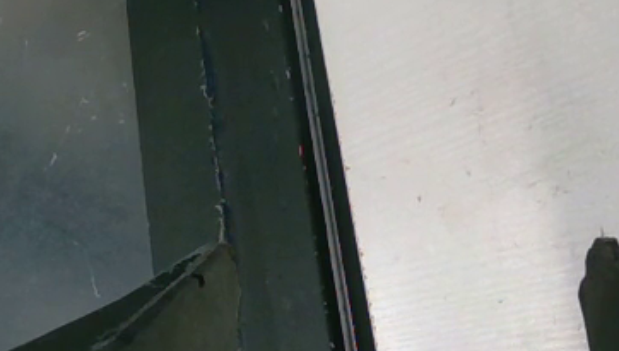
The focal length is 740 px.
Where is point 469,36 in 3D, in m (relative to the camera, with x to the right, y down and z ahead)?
(0.077, -0.066, 0.346)

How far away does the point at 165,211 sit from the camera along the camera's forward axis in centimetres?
47.4

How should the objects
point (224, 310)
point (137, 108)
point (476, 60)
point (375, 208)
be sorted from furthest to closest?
point (137, 108), point (375, 208), point (476, 60), point (224, 310)

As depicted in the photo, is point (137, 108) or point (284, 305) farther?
point (137, 108)

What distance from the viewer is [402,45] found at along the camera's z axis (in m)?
0.370

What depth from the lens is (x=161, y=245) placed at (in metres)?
0.475

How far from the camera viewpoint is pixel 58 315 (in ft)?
1.780

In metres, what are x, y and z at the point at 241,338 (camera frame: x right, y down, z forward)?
(-0.036, 0.091, 0.425)

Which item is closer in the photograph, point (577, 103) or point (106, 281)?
point (577, 103)

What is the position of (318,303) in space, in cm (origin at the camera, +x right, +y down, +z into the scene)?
(0.6, 6.7, 39.3)

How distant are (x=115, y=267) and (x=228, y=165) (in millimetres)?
120

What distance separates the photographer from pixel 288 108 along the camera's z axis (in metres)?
0.416

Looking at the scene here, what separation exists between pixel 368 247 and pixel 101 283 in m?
0.220

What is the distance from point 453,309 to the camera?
0.341 metres

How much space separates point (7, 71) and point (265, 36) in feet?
0.903

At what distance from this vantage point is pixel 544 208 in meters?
0.315

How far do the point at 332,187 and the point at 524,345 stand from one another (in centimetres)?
13.4

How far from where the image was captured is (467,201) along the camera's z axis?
34.0cm

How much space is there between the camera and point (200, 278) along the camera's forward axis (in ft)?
0.416

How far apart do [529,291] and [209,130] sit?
221mm

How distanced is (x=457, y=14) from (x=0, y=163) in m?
0.404

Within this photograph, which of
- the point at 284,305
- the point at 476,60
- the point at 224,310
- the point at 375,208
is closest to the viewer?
the point at 224,310

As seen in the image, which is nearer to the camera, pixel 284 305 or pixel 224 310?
pixel 224 310
